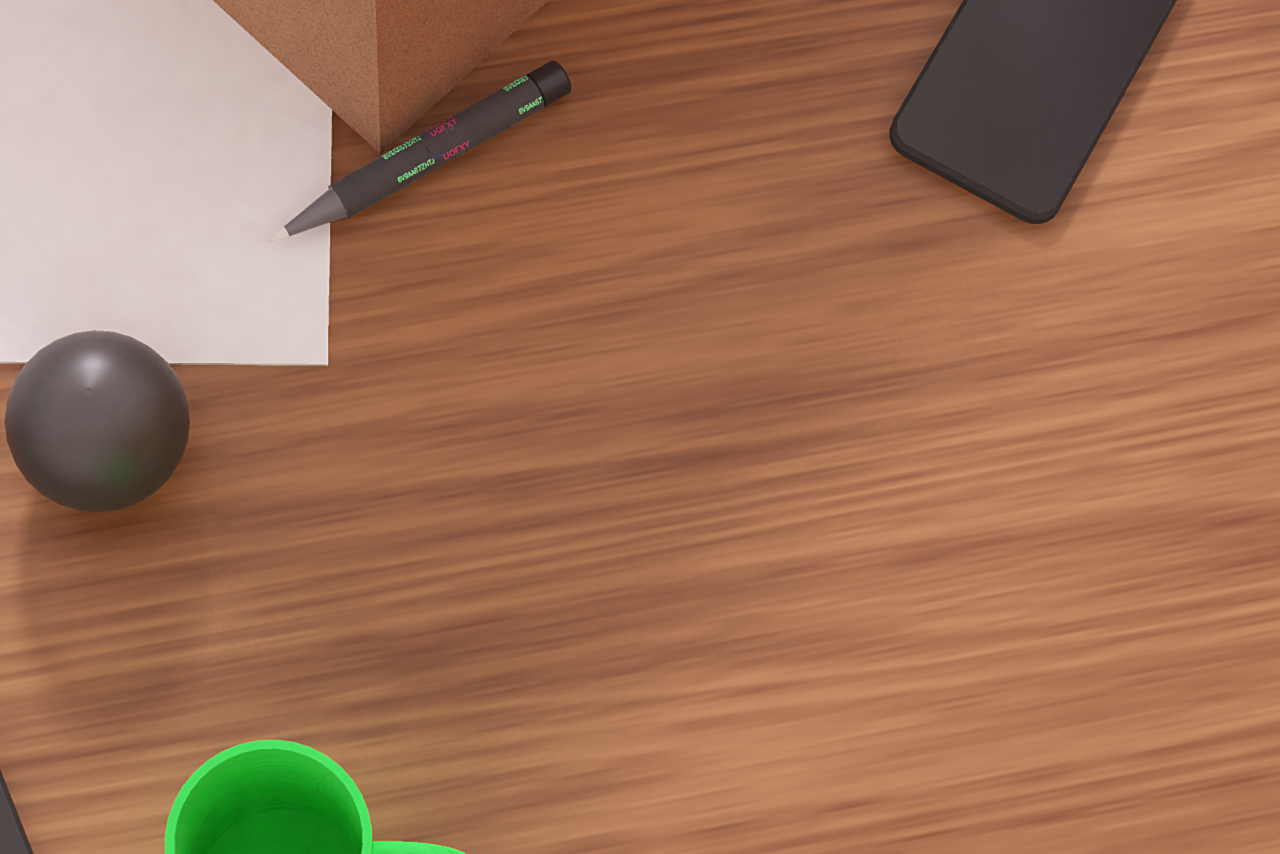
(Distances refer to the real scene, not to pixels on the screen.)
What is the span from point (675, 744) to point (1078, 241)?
260 millimetres

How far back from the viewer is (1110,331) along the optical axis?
3.920 feet

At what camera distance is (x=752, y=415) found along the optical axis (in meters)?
1.174

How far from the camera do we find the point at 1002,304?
3.922 ft

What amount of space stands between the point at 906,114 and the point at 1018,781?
0.268 metres

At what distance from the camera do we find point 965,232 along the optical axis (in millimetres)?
1204

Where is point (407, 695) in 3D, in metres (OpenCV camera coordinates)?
(-0.086, 0.099, 1.130)

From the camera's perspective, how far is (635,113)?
121.1 cm

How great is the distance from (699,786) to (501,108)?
0.900ft

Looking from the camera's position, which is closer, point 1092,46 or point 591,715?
point 591,715

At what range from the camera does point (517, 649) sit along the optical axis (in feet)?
3.736

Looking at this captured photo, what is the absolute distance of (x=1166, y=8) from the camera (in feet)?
4.042

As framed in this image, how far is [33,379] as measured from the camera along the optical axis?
3.602 feet

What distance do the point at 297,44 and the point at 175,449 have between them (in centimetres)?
17.0

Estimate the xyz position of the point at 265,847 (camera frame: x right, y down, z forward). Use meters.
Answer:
(-0.135, 0.152, 1.105)

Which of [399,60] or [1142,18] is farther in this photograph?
[1142,18]

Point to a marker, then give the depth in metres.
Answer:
(433, 148), 1.182 metres
